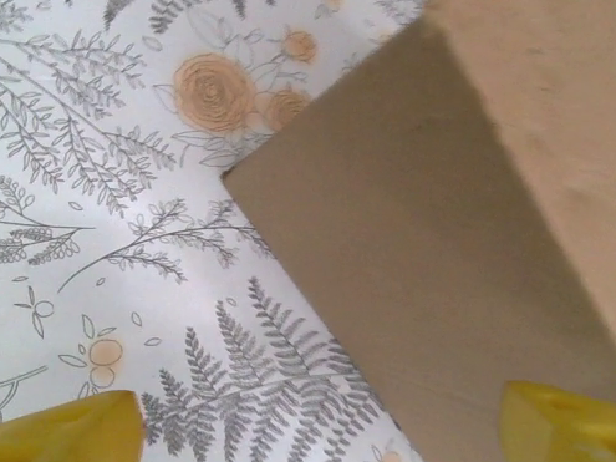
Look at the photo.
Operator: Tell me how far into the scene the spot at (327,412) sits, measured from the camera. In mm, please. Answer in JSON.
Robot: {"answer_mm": 243}
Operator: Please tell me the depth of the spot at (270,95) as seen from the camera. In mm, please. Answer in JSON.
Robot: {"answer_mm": 251}
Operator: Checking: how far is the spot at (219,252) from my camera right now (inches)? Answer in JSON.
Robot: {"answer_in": 9.0}
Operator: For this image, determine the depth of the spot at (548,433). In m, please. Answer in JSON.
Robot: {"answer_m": 0.073}
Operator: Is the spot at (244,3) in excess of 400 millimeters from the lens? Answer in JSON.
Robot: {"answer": false}
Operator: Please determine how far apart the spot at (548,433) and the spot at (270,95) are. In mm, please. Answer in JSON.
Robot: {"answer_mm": 212}
